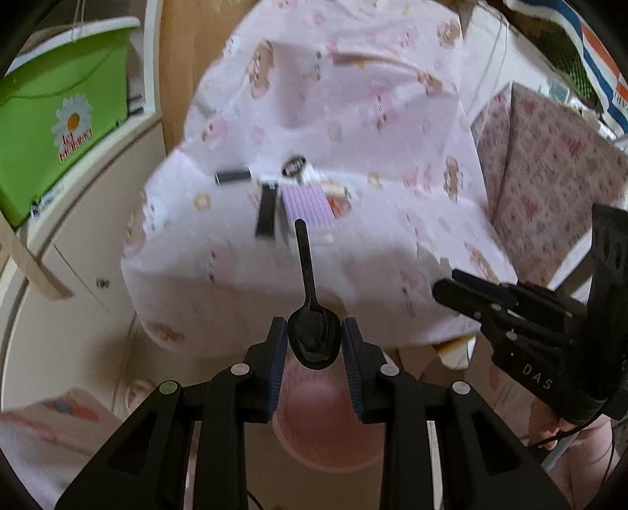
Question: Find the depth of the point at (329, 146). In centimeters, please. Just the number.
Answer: 32.6

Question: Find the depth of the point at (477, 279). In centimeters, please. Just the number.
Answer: 14.8

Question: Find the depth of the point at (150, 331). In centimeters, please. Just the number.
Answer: 30.7

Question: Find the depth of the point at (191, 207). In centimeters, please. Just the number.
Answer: 26.6

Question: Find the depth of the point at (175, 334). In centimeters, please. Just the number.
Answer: 32.7

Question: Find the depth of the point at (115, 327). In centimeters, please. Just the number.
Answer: 40.9

